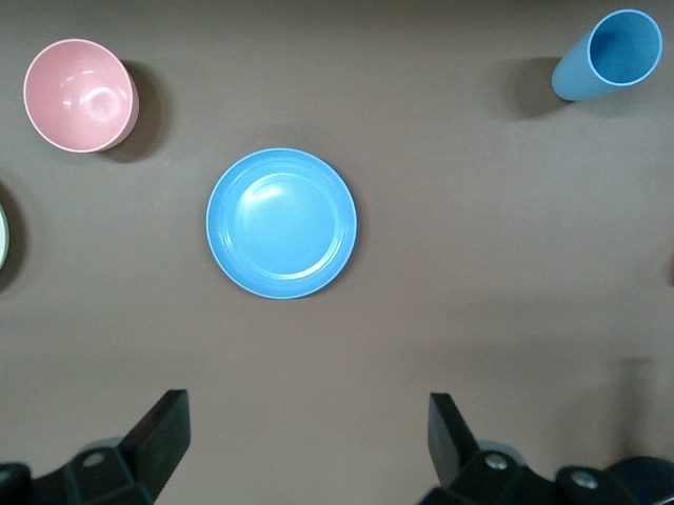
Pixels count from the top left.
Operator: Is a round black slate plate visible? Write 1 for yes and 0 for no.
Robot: 0
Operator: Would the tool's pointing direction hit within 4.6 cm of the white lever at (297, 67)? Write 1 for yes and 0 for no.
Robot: not in view
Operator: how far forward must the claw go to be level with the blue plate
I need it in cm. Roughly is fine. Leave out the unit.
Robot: 40
